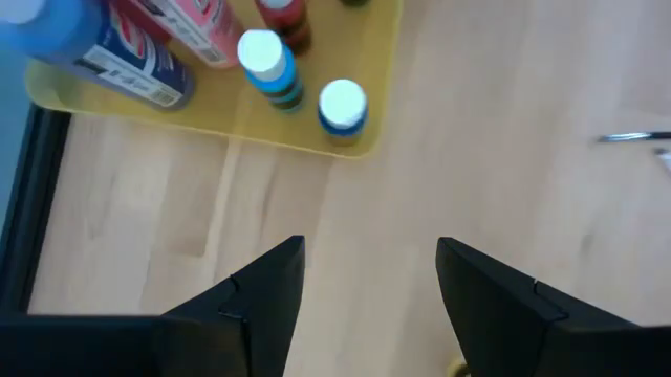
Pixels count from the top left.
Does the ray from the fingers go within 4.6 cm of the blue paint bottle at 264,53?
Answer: no
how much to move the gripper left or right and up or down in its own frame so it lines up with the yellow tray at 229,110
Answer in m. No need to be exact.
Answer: left by 0.11 m; up by 0.02 m
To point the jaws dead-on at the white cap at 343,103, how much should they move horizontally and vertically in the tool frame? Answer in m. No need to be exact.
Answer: left by 0.01 m; up by 0.04 m
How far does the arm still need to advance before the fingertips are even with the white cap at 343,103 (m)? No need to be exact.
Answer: about 0.11 m
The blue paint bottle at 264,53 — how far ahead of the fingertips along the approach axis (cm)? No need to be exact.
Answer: about 12 cm
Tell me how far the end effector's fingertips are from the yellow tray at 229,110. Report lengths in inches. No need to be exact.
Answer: about 9 in
